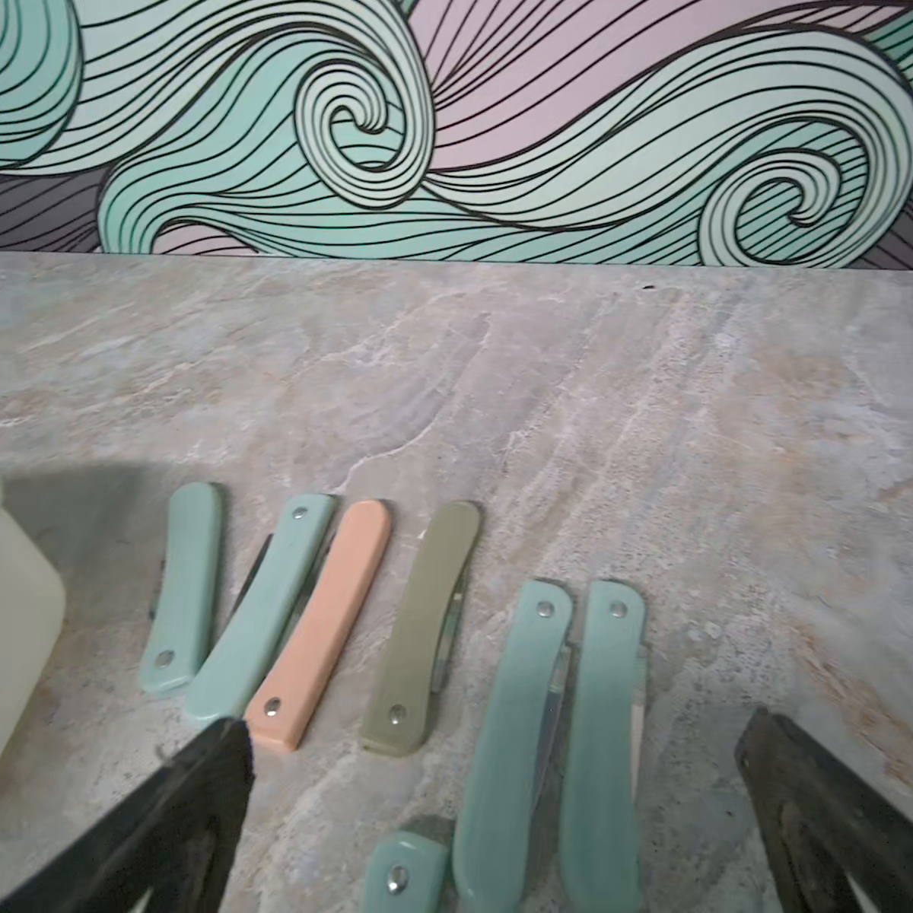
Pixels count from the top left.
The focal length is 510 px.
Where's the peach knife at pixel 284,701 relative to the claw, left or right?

Confirmed: left.

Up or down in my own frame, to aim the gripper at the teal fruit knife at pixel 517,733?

The gripper should go down.

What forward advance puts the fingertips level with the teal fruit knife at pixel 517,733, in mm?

That'd be 47 millimeters.

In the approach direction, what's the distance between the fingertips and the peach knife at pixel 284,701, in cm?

5.9 centimeters from the fingertips.

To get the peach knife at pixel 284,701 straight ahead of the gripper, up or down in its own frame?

You'd move down.

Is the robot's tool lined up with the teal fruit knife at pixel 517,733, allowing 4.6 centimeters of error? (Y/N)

N

